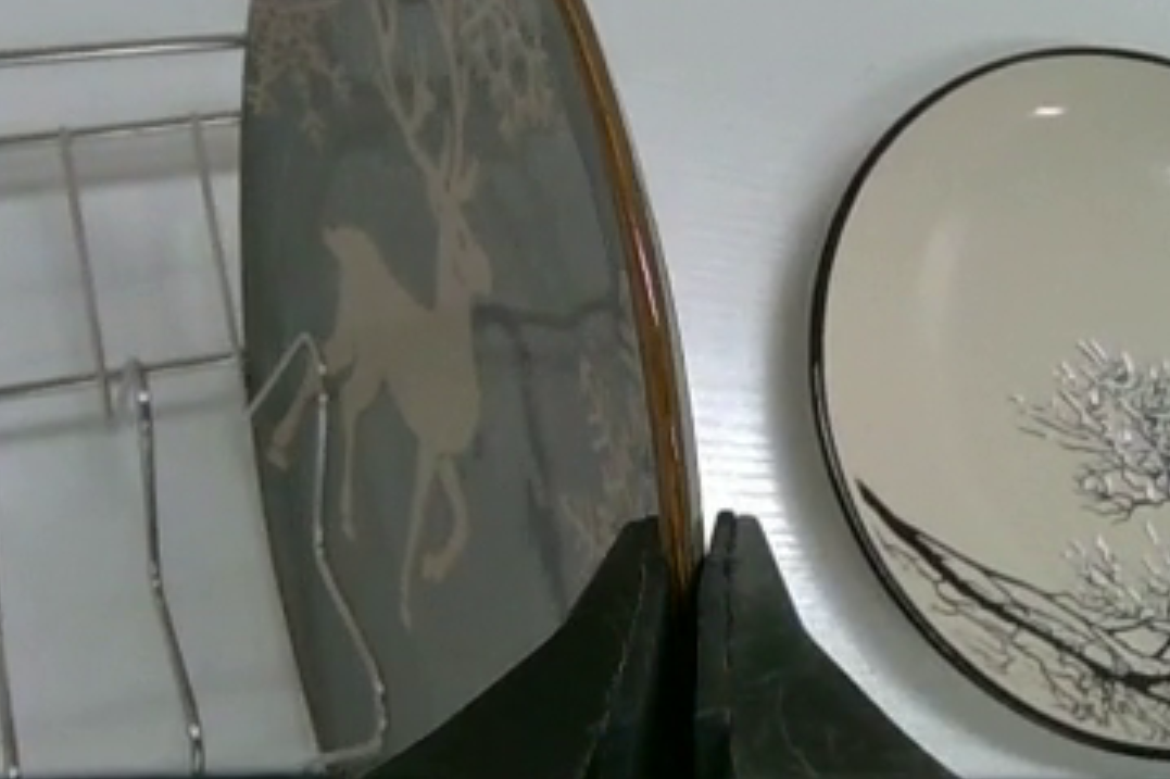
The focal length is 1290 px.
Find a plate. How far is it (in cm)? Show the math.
Pixel: (1139, 392)
Edge pixels: (1139, 57), (1139, 754)
Span in pixels = 754 - 57 = 697 px
Physical span: about 21.3 cm
Distance = focal length * physical span / span in pixels = 1290 * 21.3 / 697 = 39.4 cm
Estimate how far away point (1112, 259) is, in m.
0.401
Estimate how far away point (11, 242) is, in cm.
32.1
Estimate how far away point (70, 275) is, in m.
0.322
